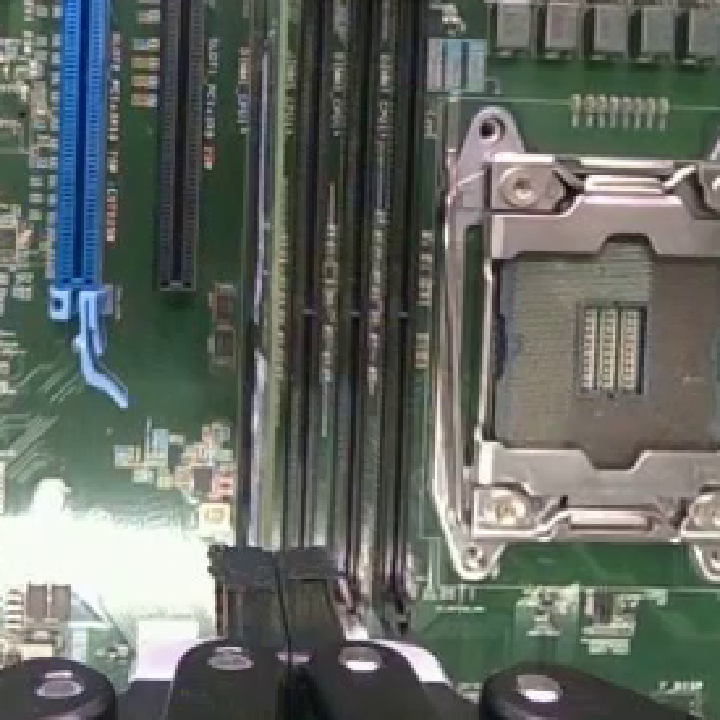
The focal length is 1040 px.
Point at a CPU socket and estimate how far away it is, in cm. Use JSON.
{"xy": [613, 365], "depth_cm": 22.6}
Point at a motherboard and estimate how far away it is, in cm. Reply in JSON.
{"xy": [394, 106], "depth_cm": 22.2}
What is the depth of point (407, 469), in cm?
22.6
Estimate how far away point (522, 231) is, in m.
0.218
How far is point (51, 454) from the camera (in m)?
0.224
